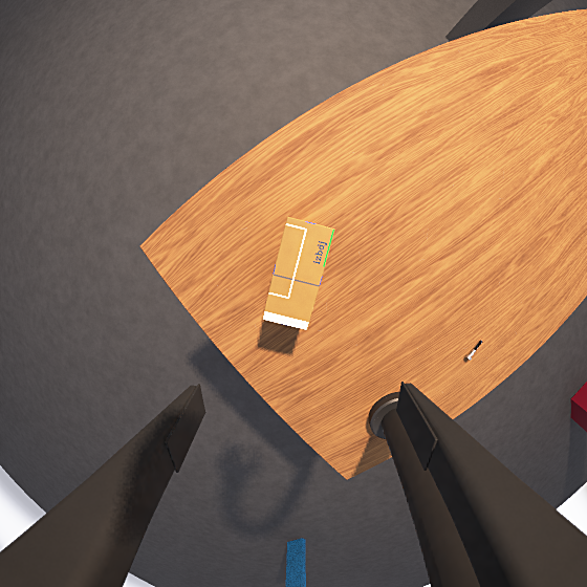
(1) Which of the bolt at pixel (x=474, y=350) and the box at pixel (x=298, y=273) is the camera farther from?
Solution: The bolt lies farther out.
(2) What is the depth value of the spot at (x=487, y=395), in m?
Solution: Estimated at 1.199 m.
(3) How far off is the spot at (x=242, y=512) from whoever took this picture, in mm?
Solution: Close to 1443 mm.
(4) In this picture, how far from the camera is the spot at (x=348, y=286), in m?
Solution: About 0.375 m from the camera.
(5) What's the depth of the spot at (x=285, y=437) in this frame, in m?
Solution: 1.257 m or so.
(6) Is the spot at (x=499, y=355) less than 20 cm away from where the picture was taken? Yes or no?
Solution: No.
